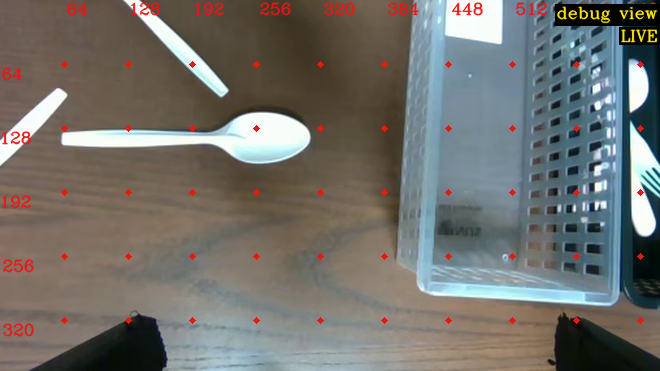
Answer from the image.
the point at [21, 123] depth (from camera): 29 centimetres.
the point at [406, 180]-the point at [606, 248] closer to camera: The point at [606, 248].
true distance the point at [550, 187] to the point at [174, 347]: 29 centimetres.
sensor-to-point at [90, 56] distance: 30 centimetres.
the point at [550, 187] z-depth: 31 centimetres.
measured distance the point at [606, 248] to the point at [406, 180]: 14 centimetres.
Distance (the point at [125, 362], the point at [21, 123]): 28 centimetres.
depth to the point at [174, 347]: 29 centimetres.
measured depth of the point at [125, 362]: 9 centimetres.
